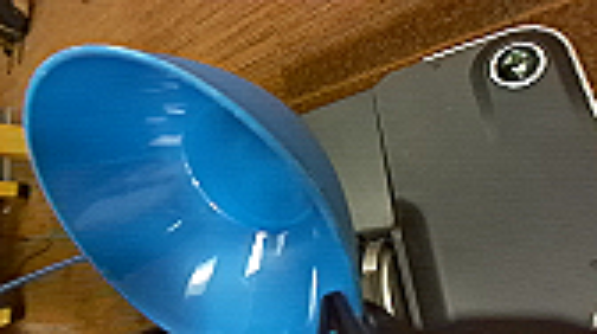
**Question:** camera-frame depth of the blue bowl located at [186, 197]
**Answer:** 20.3 centimetres.

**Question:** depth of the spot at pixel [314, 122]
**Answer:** 60.6 centimetres.

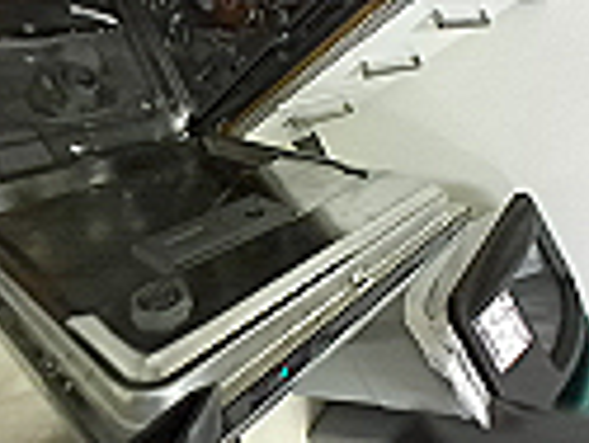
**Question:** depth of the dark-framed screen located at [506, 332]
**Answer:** 75.4 centimetres.

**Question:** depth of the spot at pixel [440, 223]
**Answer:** 61.0 centimetres.

